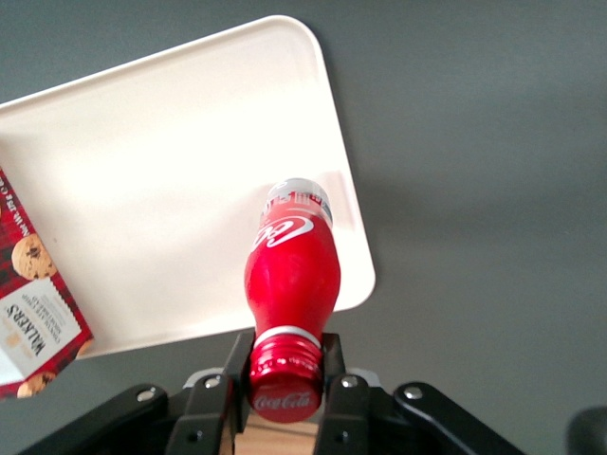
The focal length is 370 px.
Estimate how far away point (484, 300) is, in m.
0.367
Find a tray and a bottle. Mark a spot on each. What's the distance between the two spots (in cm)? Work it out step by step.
Tray: at (172, 189), depth ≈ 34.3 cm
Bottle: at (289, 271), depth ≈ 15.4 cm
Gap in the image plane ≈ 13.2 cm
Depth gap = 34.3 - 15.4 = 18.9 cm
Straight-line distance = √(gap in the image plane² + depth gap²) = √(13.2² + 18.9²) = 23.1 cm
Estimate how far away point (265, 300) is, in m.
0.148
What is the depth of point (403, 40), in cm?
29.3
